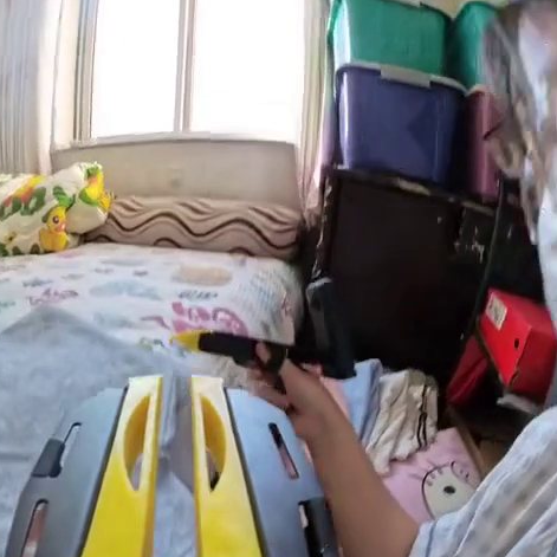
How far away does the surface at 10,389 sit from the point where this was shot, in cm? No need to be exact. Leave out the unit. 26
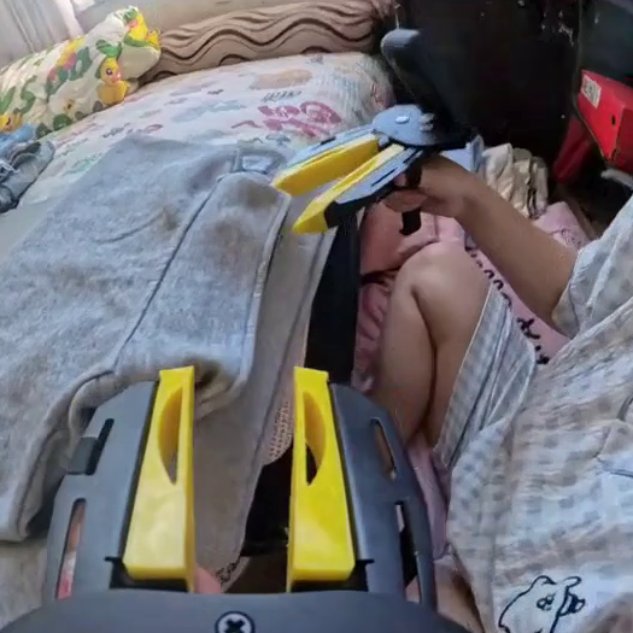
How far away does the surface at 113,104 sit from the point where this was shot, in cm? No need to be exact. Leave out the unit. 117
